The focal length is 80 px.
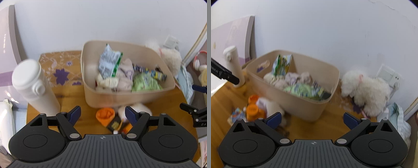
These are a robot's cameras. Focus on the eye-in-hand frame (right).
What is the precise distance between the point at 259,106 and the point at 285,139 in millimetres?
166

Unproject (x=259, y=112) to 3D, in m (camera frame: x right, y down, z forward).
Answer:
(-0.127, 0.057, 0.162)

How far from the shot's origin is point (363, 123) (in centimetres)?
7.3

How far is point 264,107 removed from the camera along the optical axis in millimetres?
183

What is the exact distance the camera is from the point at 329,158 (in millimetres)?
38

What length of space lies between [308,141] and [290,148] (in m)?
0.016

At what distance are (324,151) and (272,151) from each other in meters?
0.036

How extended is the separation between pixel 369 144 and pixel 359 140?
0.011 metres

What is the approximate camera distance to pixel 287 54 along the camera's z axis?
0.287 meters

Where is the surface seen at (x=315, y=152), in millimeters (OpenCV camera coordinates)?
(2, 44, 43)

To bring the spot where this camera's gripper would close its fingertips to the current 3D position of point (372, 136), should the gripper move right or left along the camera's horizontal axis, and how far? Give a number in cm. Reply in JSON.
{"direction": "right", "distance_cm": 5.2}

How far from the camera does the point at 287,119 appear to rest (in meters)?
0.216

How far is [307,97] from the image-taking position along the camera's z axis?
0.201 metres

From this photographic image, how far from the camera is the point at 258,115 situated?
0.160 metres

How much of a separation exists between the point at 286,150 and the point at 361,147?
2.15 inches

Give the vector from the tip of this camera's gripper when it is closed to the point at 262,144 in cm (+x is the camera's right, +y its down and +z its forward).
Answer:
(-3.9, 0.6, -8.6)

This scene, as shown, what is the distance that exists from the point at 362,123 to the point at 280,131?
0.196 meters

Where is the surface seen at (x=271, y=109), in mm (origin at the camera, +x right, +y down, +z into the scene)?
(-103, 52, 187)

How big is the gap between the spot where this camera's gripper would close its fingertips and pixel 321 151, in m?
0.085

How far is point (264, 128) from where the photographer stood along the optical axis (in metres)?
0.066

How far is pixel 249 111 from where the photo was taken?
15.0 centimetres
